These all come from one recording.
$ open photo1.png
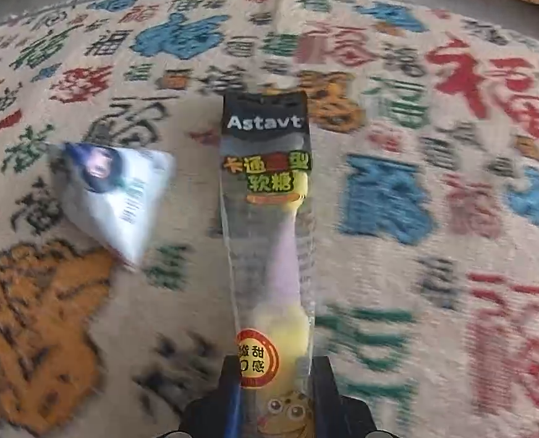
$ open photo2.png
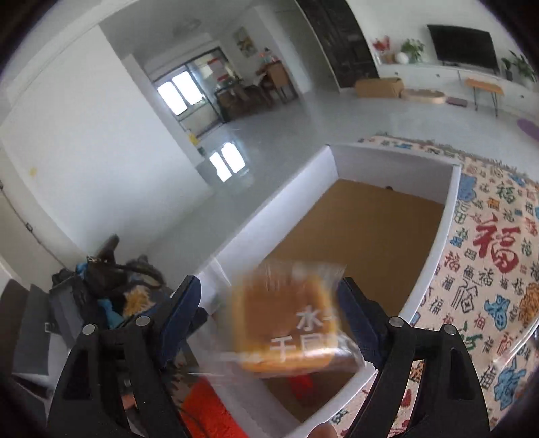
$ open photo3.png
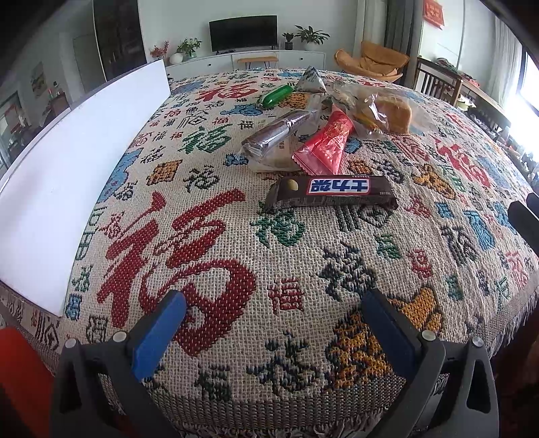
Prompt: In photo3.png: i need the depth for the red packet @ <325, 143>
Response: 162 mm.

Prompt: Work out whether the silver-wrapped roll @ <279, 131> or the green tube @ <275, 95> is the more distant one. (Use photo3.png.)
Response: The green tube.

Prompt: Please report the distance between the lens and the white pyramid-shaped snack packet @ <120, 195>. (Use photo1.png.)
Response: 139 mm.

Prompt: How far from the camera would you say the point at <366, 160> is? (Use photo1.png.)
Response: 179 mm.

